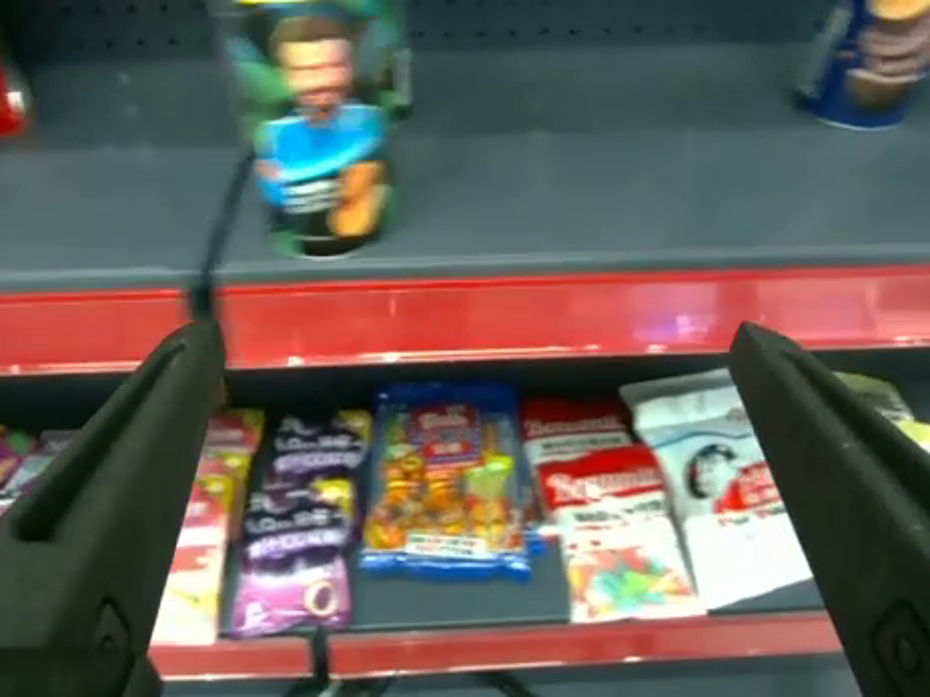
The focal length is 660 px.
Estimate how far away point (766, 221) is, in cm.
33.6
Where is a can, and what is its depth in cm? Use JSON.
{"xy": [880, 41], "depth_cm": 38.1}
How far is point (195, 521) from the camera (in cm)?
64.6
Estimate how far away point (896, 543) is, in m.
0.081
